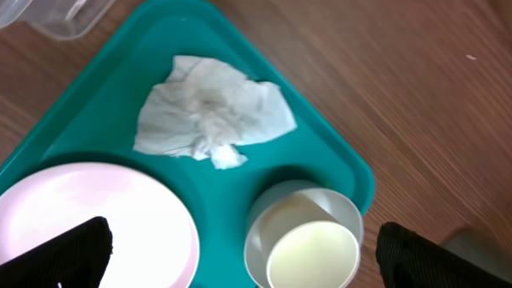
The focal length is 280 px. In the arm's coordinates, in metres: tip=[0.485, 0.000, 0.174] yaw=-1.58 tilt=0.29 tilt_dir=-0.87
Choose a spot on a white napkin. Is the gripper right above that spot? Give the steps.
White napkin: pixel (211, 111)
Going straight down, the gripper lands at: (203, 124)
Error right in the picture ≈ 0.008 m
Error up in the picture ≈ 0.011 m
Picture right, in the arm's axes = (cos(yaw), sin(yaw)) = (cos(-1.58), sin(-1.58)) = (-0.009, -1.000)
Picture up, in the arm's axes = (-sin(yaw), cos(yaw)) = (1.000, -0.009)
Move = error right · picture right + error up · picture up = 0.008 · (-0.009, -1.000) + 0.011 · (1.000, -0.009) = (0.011, -0.008) m
Goal = tip + move = (0.485, 0.000) + (0.011, -0.008) = (0.496, -0.008) m
Distance to move = √(0.011² + (-0.008)²) = 0.014 m
Lined up (within 0.02 m)? 0.014 < 0.02, so yes
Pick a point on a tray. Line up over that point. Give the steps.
Tray: pixel (174, 26)
Going straight down, the gripper lands at: (203, 124)
Error right in the picture ≈ -0.022 m
Error up in the picture ≈ 0.084 m
Picture right, in the arm's axes = (cos(yaw), sin(yaw)) = (cos(-1.58), sin(-1.58)) = (-0.009, -1.000)
Picture up, in the arm's axes = (-sin(yaw), cos(yaw)) = (1.000, -0.009)
Move = error right · picture right + error up · picture up = -0.022 · (-0.009, -1.000) + 0.084 · (1.000, -0.009) = (0.084, 0.021) m
Goal = tip + move = (0.485, 0.000) + (0.084, 0.021) = (0.569, 0.021) m
Distance to move = √(0.084² + 0.021²) = 0.087 m
Lined up to begin with (within 0.02 m)? 0.087 ≥ 0.02, so no
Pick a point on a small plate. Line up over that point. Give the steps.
Small plate: pixel (71, 193)
Going straight down, the gripper lands at: (203, 124)
Error right in the picture ≈ -0.119 m
Error up in the picture ≈ -0.060 m
Picture right, in the arm's axes = (cos(yaw), sin(yaw)) = (cos(-1.58), sin(-1.58)) = (-0.009, -1.000)
Picture up, in the arm's axes = (-sin(yaw), cos(yaw)) = (1.000, -0.009)
Move = error right · picture right + error up · picture up = -0.119 · (-0.009, -1.000) + (-0.060) · (1.000, -0.009) = (-0.059, 0.120) m
Goal = tip + move = (0.485, 0.000) + (-0.059, 0.120) = (0.426, 0.120) m
Distance to move = √((-0.059)² + 0.120²) = 0.134 m
Lined up to begin with (within 0.02 m)? 0.134 ≥ 0.02, so no
